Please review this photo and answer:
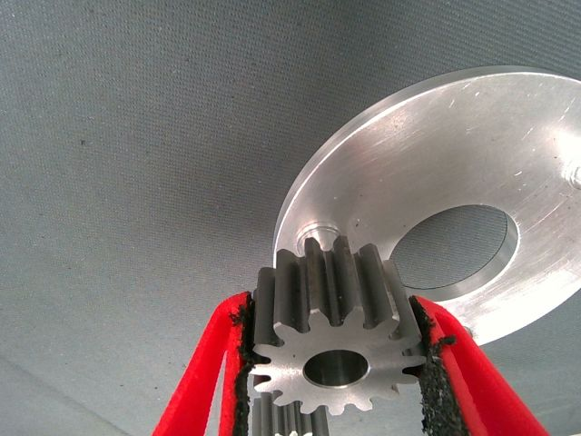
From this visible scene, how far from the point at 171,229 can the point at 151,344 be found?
0.227ft

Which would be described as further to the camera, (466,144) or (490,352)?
(490,352)

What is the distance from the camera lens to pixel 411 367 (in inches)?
3.32

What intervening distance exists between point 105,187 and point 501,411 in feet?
0.39

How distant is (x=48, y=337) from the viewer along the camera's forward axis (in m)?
0.15

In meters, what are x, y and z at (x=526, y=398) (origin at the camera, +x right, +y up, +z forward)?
(0.152, -0.117, 0.231)

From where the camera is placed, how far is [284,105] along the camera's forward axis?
10.2cm

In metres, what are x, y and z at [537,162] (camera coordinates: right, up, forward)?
(0.079, 0.019, 0.114)

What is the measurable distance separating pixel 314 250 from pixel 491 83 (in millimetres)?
68

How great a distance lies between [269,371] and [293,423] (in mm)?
114

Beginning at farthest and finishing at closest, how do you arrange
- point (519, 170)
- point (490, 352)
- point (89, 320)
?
point (490, 352), point (89, 320), point (519, 170)

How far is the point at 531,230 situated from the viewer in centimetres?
13.3

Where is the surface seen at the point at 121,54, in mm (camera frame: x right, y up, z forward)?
(-45, 43, 89)

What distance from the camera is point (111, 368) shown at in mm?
169

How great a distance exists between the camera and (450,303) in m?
0.16

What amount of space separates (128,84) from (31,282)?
9.0cm

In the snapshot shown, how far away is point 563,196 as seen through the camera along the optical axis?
0.407 ft

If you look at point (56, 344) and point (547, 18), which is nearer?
point (547, 18)

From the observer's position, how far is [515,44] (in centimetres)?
9.8

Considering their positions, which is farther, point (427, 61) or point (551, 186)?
point (551, 186)

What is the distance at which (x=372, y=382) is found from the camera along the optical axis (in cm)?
8.5

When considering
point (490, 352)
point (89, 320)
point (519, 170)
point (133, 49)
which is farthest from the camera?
point (490, 352)

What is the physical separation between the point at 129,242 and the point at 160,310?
0.122 ft
